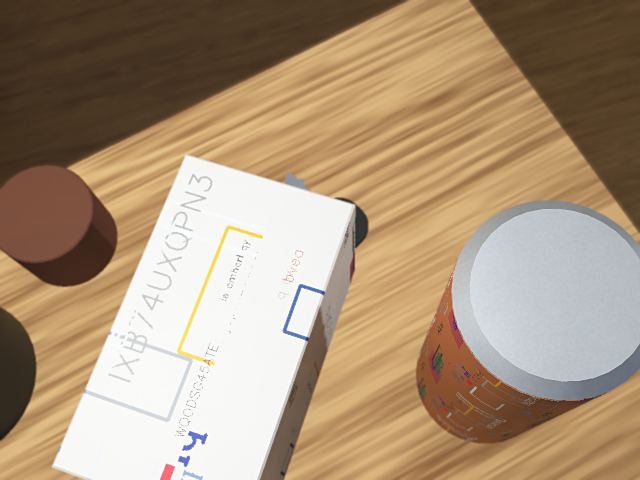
**Question:** Find the distance between the box located at [217, 334] and the camera. Roughly is fine.
**Answer:** Approximately 26 cm.

**Question:** Depth reading at the cylinder located at [55, 226]? Roughly is fine.
**Answer:** That's 32 cm.

**Question:** Which of these two is further from the camera: the can located at [532, 321], pixel [486, 172]?
**Answer:** That's pixel [486, 172].

**Question:** What's the z-distance of pixel [375, 357] from the camera? Roughly is fine.
**Answer:** Pixel [375, 357] sits about 33 cm away.

**Question:** So how far away from us is pixel [406, 3] in this picture? Roughly is fine.
**Answer:** That's 39 cm.

